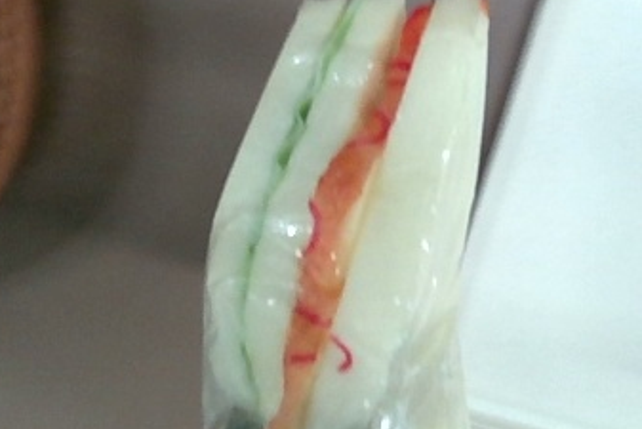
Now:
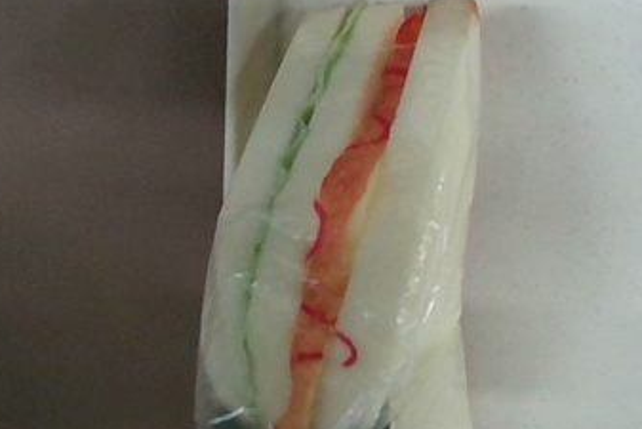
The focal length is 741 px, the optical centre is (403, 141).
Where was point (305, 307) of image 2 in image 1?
moved
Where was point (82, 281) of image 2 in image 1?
hidden
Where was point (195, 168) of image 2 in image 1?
hidden
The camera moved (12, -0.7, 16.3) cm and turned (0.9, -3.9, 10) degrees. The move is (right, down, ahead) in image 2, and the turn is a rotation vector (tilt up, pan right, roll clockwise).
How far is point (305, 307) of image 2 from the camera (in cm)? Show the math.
Same point in image 1: it moved, so can't triangulate
Estimated depth ≈ 12.7 cm
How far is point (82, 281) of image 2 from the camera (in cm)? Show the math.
Same point in image 1: hidden, so can't triangulate
Estimated depth ≈ 23.0 cm
